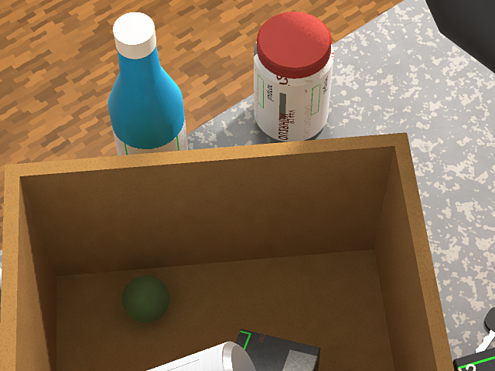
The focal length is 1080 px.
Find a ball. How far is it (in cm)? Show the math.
Pixel: (145, 298)
Edges: (128, 315), (162, 282)
Apparent size = √((162 - 128)² + (315 - 282)²) = 47 px
Real size ≈ 3.9 cm
Depth = focal length · real size / apparent size = 1080 · 3.9 / 47 = 89.6 cm
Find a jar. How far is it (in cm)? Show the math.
Pixel: (292, 76)
Edges: (254, 76), (331, 76)
Apparent size = 331 - 254 = 77 px
Real size ≈ 6.8 cm
Depth = focal length · real size / apparent size = 1080 · 6.8 / 77 = 95.4 cm
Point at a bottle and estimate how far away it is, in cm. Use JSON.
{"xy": [144, 93], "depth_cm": 82.7}
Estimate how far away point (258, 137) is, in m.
1.013
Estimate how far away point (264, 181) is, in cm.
83.1
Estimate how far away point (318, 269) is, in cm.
93.8
